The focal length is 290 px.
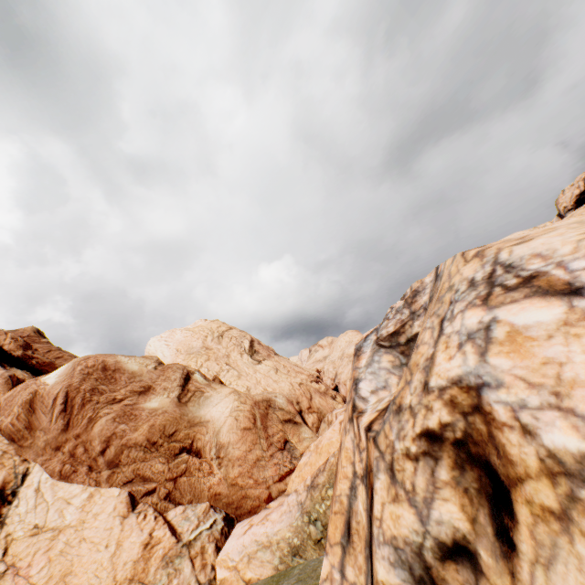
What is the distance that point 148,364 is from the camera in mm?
20531

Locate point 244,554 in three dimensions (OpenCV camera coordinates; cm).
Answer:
(-216, 1181, 1320)

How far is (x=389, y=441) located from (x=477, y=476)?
57.0 inches

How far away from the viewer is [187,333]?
3169cm

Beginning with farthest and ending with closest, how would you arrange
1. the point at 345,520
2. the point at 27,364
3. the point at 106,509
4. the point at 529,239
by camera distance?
the point at 27,364 > the point at 106,509 > the point at 345,520 > the point at 529,239

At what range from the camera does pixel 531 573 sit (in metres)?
2.97

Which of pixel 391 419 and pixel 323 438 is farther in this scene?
pixel 323 438

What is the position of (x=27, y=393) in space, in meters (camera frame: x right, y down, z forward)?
(-15.87, 6.06, 17.55)

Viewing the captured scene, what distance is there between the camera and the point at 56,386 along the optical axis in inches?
700

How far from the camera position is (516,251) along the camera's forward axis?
4449mm

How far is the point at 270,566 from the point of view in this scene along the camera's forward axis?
12.6m

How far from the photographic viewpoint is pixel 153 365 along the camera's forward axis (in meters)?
20.6

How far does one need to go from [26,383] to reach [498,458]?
24.8 meters

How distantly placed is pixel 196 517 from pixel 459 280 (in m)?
17.4

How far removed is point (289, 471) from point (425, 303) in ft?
51.4

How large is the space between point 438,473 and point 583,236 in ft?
12.2

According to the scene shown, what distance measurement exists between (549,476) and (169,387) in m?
20.2

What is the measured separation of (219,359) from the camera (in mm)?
28031

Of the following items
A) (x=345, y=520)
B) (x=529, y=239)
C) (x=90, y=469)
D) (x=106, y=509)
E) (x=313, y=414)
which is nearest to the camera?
(x=529, y=239)

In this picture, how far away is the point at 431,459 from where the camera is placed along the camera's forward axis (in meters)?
4.17

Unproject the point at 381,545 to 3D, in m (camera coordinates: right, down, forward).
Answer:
(1.35, 3.84, 4.44)

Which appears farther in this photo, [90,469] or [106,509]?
[90,469]
